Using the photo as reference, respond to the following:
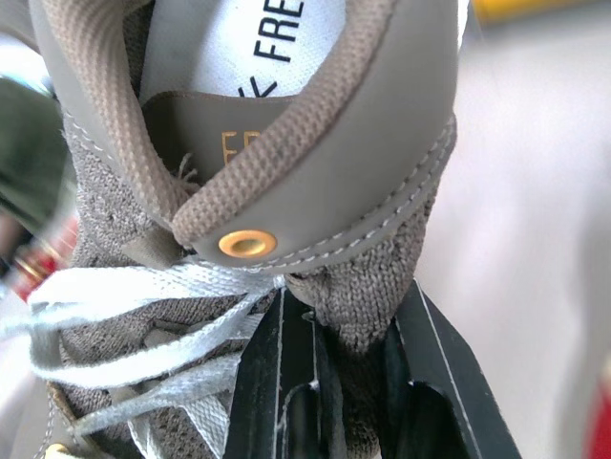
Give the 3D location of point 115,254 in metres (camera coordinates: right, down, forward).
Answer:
(-0.042, 0.005, 0.081)

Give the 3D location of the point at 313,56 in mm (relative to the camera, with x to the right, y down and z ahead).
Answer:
(2, -36, 77)

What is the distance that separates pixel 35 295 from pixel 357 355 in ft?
0.281

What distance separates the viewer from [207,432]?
0.280 feet

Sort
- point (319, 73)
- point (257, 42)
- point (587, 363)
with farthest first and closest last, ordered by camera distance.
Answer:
point (587, 363) → point (257, 42) → point (319, 73)

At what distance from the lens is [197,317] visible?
89mm

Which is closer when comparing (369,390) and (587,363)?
(369,390)

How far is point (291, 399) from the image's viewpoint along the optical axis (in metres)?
0.058

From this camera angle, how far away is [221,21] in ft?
0.254

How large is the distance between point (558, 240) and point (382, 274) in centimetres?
24.3

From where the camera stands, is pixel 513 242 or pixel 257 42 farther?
pixel 513 242

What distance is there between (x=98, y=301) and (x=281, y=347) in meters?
0.052

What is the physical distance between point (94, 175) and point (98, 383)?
53 millimetres

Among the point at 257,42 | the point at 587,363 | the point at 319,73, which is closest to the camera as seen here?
the point at 319,73

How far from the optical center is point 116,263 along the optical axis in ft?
0.274

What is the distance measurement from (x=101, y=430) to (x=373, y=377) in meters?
0.074

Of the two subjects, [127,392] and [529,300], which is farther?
[529,300]

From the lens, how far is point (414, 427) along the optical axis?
6.2cm

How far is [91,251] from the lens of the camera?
0.084 meters

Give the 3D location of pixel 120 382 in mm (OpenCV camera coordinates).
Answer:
(-44, 36, 89)

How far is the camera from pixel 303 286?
2.66 inches

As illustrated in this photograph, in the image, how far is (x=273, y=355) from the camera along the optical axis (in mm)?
64
